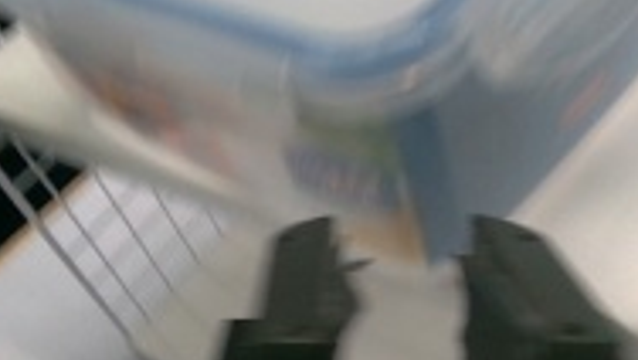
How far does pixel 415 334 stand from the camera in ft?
1.278

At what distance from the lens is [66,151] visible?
10.98 inches

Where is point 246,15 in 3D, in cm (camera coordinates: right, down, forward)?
(-1.5, -3.4, 15.7)

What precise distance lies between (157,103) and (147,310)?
284mm

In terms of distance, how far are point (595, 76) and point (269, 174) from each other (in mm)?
86

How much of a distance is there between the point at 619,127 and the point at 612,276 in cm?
5.1

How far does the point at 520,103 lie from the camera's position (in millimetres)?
165

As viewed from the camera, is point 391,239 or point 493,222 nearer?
point 493,222

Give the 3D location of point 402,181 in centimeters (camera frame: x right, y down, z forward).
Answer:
(1.7, 0.1, 15.1)

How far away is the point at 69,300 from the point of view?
51.5cm

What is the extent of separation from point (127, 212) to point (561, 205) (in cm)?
42.7

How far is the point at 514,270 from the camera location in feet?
0.294

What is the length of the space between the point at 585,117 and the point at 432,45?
0.066 metres

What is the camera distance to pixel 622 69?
0.631ft

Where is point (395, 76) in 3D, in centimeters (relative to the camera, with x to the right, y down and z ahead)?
(1.4, -1.9, 13.8)

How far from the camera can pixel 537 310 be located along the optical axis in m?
0.080

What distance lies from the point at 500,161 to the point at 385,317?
0.817ft

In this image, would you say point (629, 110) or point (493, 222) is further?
point (629, 110)

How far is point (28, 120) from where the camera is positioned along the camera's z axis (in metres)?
0.287

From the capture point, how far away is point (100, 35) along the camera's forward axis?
20.4 cm

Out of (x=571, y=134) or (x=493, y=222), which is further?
(x=571, y=134)
